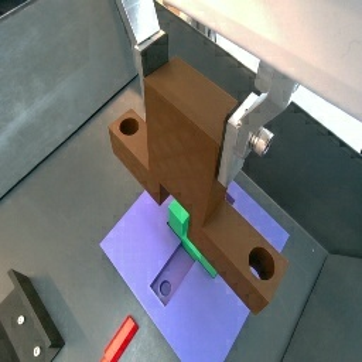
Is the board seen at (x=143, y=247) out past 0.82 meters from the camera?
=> nope
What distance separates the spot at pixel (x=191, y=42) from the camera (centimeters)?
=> 45.0 centimeters
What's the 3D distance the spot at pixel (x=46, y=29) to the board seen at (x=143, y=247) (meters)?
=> 0.412 meters
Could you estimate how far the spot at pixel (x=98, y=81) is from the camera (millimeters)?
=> 533 millimeters
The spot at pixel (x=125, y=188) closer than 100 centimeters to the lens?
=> yep
